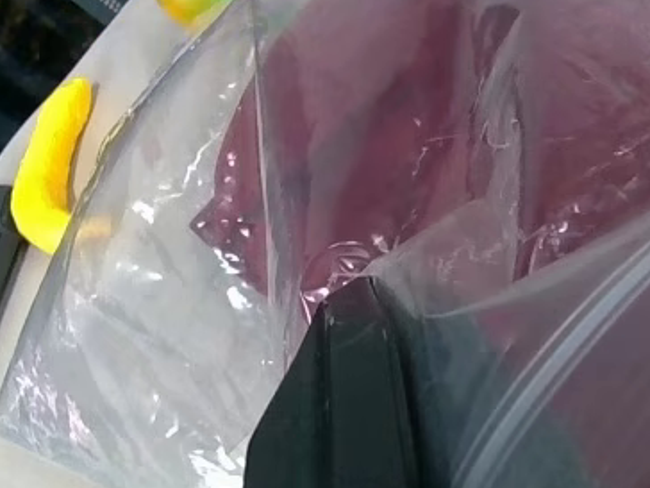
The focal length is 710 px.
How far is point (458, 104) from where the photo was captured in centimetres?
12.9

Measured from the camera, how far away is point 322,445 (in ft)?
0.22

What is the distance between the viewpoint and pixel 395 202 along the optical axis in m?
0.12

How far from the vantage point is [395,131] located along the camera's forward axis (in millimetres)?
128

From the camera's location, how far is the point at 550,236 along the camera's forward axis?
0.11 meters

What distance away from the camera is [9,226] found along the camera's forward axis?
18.64 inches

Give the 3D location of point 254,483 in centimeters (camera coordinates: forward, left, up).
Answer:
(6.6, 0.7, -2.3)

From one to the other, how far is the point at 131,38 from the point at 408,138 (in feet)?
1.50

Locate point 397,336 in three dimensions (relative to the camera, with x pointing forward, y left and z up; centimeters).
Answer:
(7.9, -0.8, -1.0)

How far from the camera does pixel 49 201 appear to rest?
1.473 ft

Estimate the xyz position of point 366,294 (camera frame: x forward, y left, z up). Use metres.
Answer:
(0.086, -0.005, -0.006)

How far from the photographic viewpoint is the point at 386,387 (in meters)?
0.07

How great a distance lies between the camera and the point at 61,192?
0.47 metres
